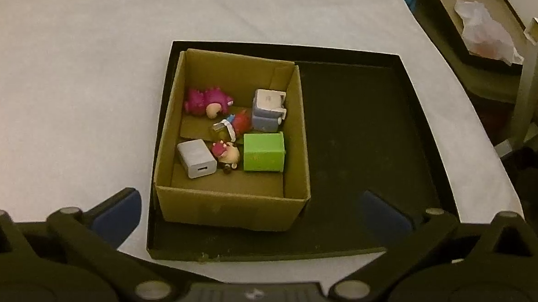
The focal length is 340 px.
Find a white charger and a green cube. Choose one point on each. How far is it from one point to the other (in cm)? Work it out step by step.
White charger: at (196, 158), depth ≈ 39.3 cm
Green cube: at (263, 157), depth ≈ 39.2 cm
Offset in the image plane ≈ 7.8 cm
Depth offset = 39.3 − 39.2 = 0.1 cm
Distance = √(offset in the image plane² + depth offset²) = √(7.8² + 0.1²) = 7.8 cm
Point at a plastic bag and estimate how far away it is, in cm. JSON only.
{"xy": [480, 24], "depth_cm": 69.1}
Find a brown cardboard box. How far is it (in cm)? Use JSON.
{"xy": [231, 207], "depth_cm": 31.8}
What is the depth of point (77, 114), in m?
0.453
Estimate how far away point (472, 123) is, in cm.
53.7
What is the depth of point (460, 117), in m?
0.544
